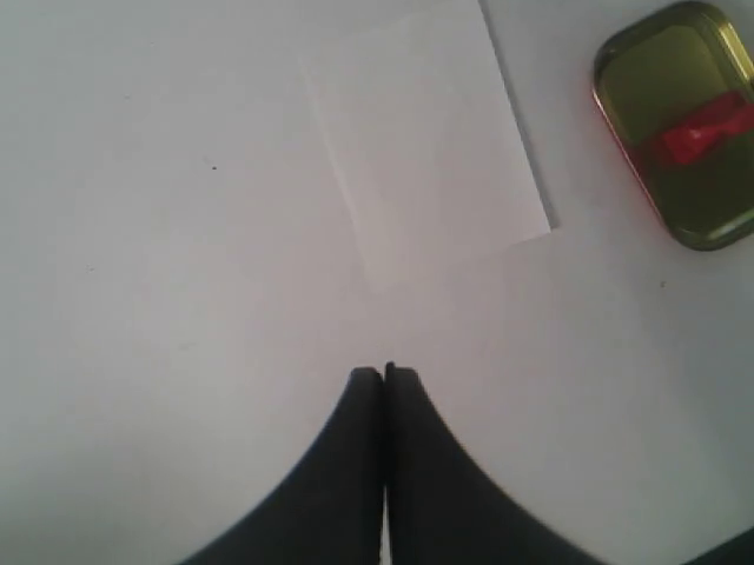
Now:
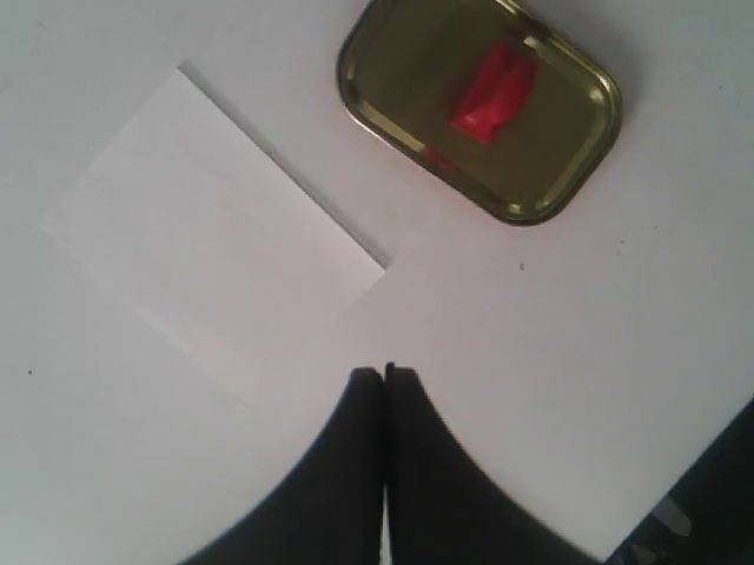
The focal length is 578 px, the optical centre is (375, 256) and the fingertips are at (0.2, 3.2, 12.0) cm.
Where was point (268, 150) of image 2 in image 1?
[508, 88]
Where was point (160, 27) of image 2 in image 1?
out of view
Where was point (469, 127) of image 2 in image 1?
[689, 139]
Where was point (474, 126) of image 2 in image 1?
[694, 139]
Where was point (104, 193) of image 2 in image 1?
[358, 60]
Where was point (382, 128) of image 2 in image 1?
[608, 112]
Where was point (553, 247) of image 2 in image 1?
[701, 278]
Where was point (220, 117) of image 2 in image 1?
[485, 45]
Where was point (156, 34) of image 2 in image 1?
out of view
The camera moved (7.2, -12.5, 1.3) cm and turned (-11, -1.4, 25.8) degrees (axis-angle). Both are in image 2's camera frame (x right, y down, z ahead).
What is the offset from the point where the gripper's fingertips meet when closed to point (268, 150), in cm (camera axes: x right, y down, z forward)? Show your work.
Match in image 1: (508, 88)
Lens distortion: small
Corrected for the turn = (508, 88) rotated by (11, 1.4, -25.8) degrees = (414, -89)
Disparity in y = -89 − 150 = -239 px
Pixels from centre = -89 − 256 = -345 px
Depth = (focal length × move down − pixels from centre × move ahead) ÷ disparity = (578 × (-12.5) − (-345) × 1.3) ÷ (-239) = (-7225 − (-448.5)) ÷ (-239) = -6776.5 ÷ (-239) = 28.4 cm
Right of the camera = (x − centre x) × depth ÷ focal length = (268 − 375) × 28.4 ÷ 578 = -5.3 cm
Down from the camera = (y − centre y) × depth ÷ focal length = (150 − 256) × 28.4 ÷ 578 = -5.2 cm
Offset = (right, down, depth) − fingertips = (-5.3, -5.2, 28.4) − (0.2, 3.2, 12.0) = (-5.5, -8.4, 16.4) cm
Between the fingers? no
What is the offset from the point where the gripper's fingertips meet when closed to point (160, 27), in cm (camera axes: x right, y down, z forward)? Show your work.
Match in image 1: out of view, so can't triangulate
Depth ≈ 27.5 cm
Right of the camera ≈ -10.1 cm
Down from the camera ≈ -10.7 cm
Offset = (right, down, depth) − fingertips = (-10.1, -10.7, 27.5) − (0.2, 3.2, 12.0) = (-10.3, -13.9, 15.5) cm
Between the fingers? no
